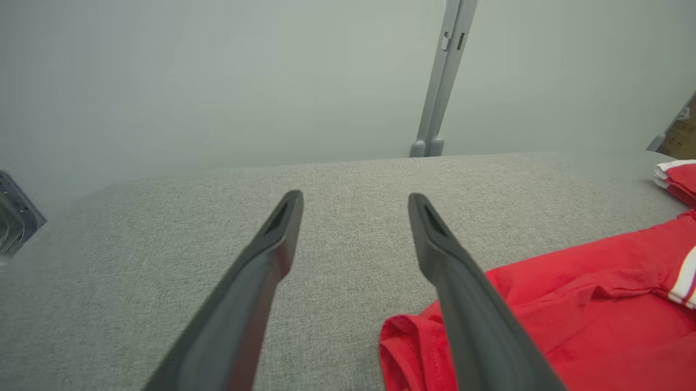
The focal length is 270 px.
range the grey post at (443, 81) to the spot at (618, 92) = 52.9 cm.
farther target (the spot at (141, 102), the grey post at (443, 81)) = The grey post at (443, 81).
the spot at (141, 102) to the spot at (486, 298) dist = 60.1 cm.
